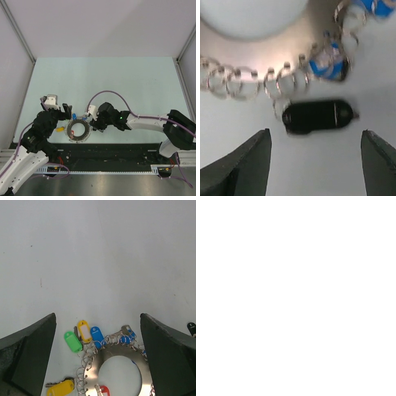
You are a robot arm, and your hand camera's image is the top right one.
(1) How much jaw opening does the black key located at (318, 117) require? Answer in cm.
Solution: Approx. 2.1 centimetres
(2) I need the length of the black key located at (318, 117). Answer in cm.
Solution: Approx. 5.1 centimetres
